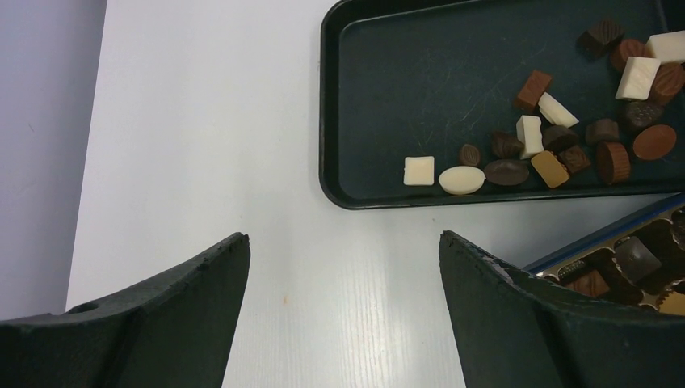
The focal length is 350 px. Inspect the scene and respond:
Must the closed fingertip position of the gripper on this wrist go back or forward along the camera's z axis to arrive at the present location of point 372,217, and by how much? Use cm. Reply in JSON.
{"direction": "forward", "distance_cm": 19.6}

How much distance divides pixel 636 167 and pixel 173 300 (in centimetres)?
36.3

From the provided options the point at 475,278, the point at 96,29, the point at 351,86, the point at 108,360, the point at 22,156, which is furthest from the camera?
the point at 96,29

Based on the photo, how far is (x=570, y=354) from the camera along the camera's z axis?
61mm

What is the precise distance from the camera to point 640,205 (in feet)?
0.955

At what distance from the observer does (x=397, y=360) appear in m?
0.311

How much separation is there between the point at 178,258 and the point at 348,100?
258 millimetres

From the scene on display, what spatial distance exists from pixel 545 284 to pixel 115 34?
61.8 centimetres

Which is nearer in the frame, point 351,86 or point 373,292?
point 373,292

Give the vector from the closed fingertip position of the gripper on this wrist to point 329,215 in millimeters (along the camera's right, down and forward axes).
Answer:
(-17, 2, 208)

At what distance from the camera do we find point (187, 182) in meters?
0.409

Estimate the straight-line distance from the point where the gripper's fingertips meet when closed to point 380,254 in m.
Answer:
0.193

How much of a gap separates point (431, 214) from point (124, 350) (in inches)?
11.59

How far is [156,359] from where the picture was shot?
0.076 metres

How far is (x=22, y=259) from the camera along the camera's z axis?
40.7 centimetres

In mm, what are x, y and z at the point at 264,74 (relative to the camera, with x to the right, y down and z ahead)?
(-101, -144, 418)

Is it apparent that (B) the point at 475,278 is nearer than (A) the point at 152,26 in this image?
Yes

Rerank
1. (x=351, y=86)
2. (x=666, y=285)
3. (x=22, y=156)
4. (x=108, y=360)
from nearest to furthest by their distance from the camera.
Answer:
(x=108, y=360)
(x=666, y=285)
(x=351, y=86)
(x=22, y=156)

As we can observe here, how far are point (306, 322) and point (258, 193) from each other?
0.476ft

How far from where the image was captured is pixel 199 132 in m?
0.421

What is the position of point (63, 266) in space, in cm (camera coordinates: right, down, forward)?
(-37.2, 9.3, 45.0)

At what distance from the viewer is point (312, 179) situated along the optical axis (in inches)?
14.61

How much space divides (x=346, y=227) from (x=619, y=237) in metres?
0.221

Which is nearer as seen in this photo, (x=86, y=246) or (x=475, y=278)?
(x=475, y=278)

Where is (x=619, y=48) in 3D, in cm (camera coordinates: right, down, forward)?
(24.5, -13.2, 31.2)

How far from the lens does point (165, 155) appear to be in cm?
42.7

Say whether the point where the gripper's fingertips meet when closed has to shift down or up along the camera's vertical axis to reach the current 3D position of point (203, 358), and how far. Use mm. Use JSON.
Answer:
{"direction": "down", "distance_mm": 29}
